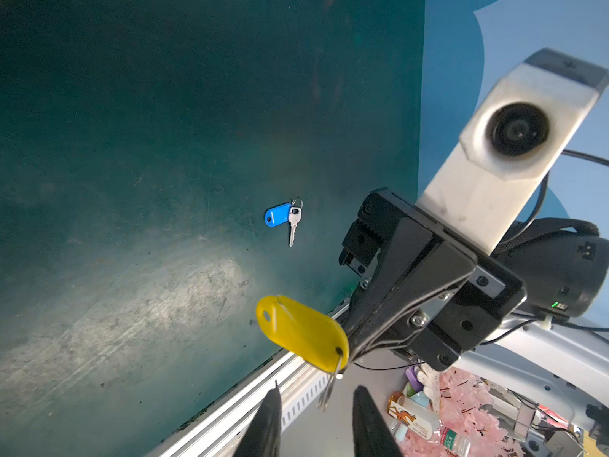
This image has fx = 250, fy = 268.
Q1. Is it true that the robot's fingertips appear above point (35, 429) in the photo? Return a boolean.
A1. True.

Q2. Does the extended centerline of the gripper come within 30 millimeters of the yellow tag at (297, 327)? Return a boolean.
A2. true

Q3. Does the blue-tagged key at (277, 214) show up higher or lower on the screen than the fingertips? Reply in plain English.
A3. In the 2D image, the blue-tagged key at (277, 214) appears higher than the fingertips.

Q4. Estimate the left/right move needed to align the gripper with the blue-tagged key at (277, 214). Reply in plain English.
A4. 47 millimeters to the left, approximately.

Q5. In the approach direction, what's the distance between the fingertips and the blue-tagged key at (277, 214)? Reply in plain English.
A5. That'd be 260 millimeters.

